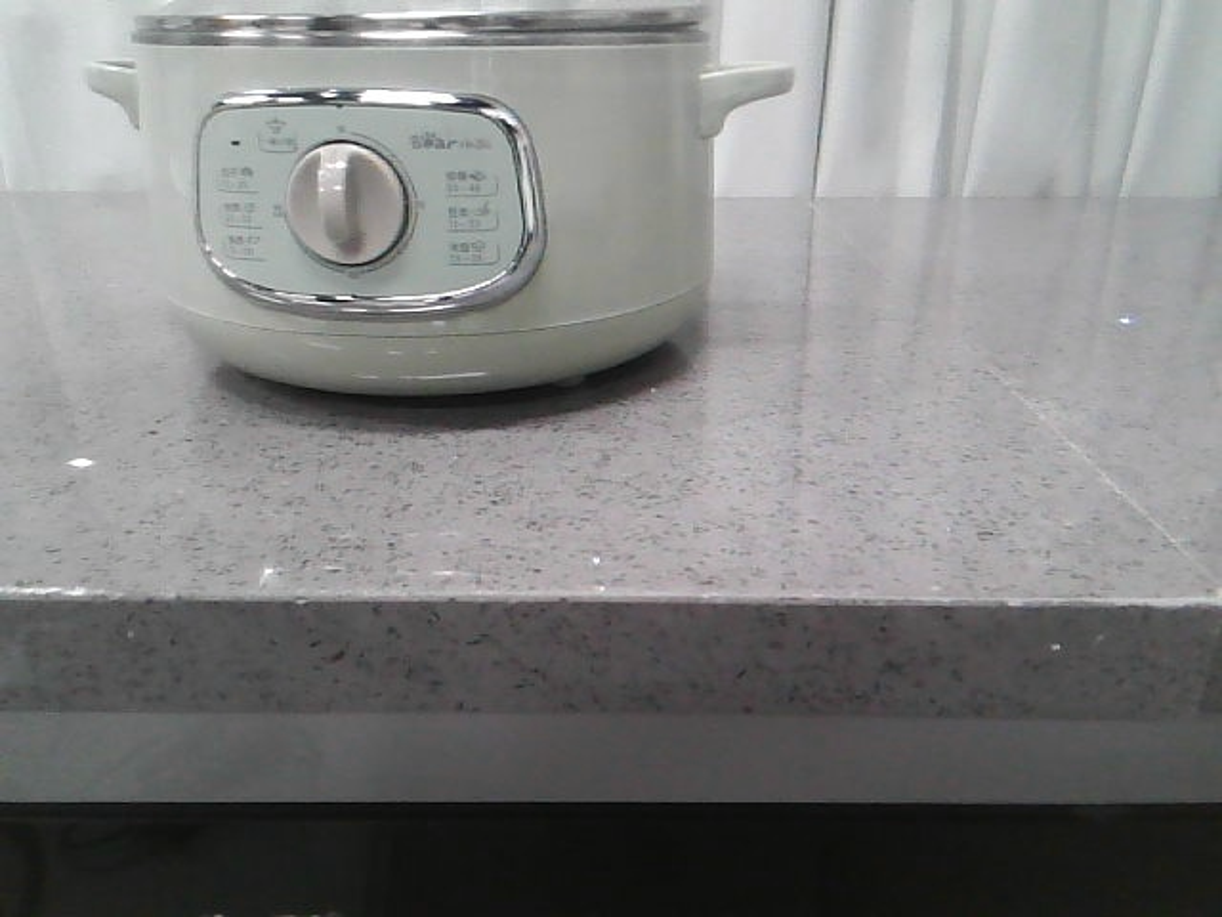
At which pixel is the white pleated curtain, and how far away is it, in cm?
(883, 98), 81.1 cm
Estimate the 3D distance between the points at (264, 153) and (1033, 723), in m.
0.306
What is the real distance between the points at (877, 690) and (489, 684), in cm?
10.8
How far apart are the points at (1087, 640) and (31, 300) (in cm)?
95.0
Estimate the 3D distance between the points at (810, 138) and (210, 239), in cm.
61.4
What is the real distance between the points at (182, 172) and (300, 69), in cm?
6.9
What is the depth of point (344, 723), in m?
0.292
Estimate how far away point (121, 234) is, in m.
0.855
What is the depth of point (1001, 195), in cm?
83.3
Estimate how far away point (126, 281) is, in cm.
86.7
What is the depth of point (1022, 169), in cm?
81.7
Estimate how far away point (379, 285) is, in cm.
31.5
